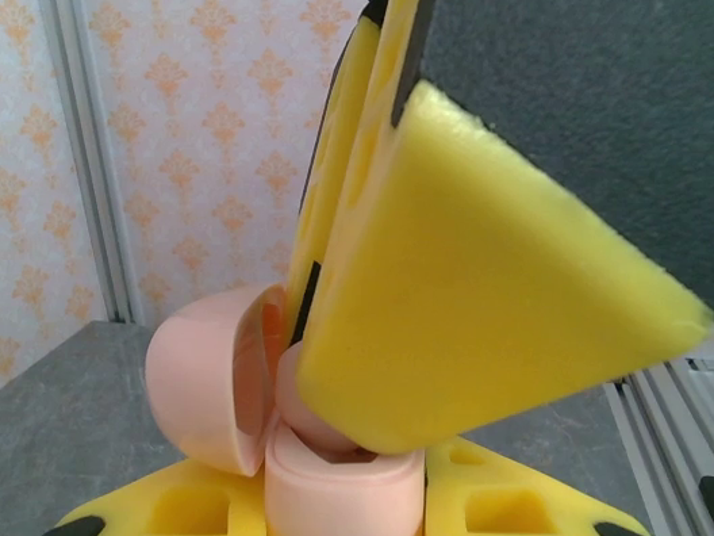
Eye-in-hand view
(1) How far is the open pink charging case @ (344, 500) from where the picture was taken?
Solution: 0.058 meters
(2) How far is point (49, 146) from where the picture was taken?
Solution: 0.672 meters
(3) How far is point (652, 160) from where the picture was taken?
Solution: 0.043 meters
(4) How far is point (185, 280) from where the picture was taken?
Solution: 0.791 meters
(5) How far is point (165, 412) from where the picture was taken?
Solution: 0.063 meters
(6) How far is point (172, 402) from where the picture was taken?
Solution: 0.062 meters
